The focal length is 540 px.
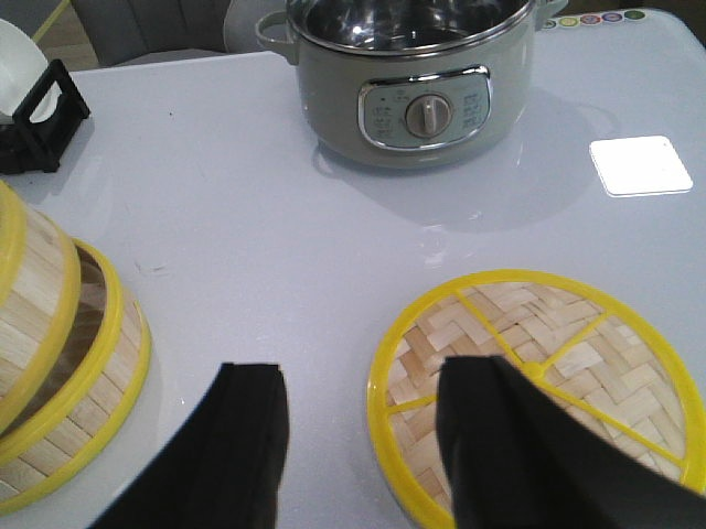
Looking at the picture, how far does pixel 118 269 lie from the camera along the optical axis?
1.723 ft

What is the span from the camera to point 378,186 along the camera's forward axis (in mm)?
561

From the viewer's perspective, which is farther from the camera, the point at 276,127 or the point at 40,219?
the point at 276,127

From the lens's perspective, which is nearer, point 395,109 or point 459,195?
point 395,109

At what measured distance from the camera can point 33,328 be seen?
329 millimetres

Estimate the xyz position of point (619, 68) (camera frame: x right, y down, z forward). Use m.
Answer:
(0.320, -0.217, 0.649)

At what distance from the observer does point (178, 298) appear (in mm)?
493

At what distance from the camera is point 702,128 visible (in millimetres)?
563

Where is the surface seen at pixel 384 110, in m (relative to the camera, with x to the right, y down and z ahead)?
(0.031, -0.126, 0.486)

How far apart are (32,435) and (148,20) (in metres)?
1.298

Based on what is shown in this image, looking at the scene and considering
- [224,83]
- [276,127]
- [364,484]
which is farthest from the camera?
[224,83]

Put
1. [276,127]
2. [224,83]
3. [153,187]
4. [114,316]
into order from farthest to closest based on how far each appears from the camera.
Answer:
[224,83] > [276,127] > [153,187] > [114,316]

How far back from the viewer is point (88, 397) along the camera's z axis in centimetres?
38.0

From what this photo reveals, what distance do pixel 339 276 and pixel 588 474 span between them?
0.422m

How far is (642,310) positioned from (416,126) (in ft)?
0.789

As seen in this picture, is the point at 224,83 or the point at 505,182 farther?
the point at 224,83

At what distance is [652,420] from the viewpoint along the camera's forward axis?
347 mm

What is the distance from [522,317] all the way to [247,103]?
0.455 meters

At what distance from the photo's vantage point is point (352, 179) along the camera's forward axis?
22.58 inches

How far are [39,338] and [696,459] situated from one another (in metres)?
0.407

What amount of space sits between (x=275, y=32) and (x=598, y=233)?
367 mm

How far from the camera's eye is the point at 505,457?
0.259ft

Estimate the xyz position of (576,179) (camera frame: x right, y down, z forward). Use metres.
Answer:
(0.222, -0.071, 0.535)
